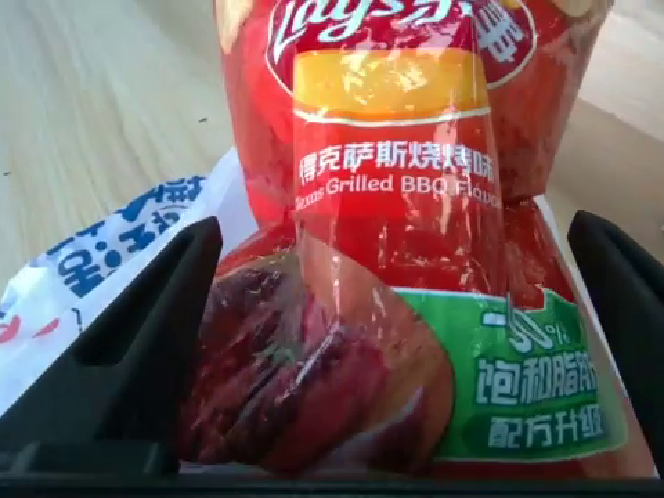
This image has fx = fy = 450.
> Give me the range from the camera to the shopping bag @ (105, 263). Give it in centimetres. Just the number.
22.8
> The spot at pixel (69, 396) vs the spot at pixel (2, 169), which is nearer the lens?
spot at pixel (69, 396)
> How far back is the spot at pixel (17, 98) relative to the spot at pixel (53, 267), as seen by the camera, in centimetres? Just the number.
16.3
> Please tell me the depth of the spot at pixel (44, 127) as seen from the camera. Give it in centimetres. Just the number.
36.7
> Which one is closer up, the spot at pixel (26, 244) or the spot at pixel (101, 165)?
spot at pixel (26, 244)
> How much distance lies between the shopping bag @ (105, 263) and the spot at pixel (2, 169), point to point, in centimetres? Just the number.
17.0
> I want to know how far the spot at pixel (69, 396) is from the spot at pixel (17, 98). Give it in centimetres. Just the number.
41.6
